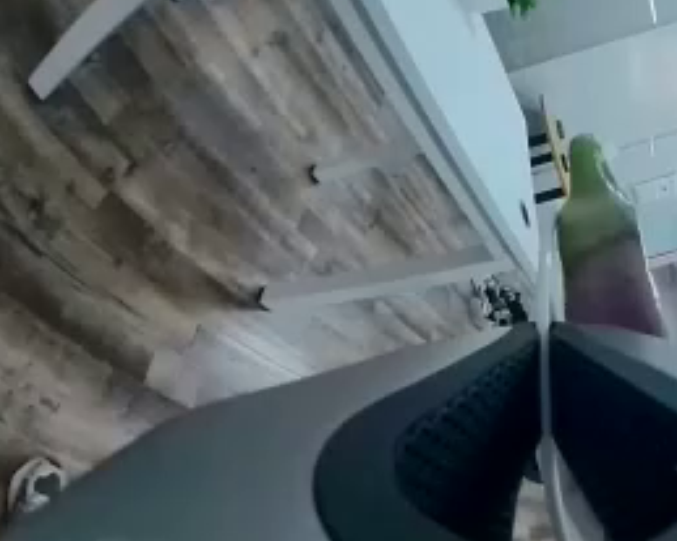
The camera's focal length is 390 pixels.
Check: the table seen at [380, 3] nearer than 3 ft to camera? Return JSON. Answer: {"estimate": true}
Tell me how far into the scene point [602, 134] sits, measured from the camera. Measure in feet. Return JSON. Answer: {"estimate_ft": 8.5}
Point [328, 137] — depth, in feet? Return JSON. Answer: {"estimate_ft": 5.1}
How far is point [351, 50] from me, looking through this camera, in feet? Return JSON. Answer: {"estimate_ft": 5.7}
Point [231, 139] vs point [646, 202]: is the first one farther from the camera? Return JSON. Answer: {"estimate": false}
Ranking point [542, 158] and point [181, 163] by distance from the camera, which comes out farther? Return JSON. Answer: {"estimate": "point [542, 158]"}
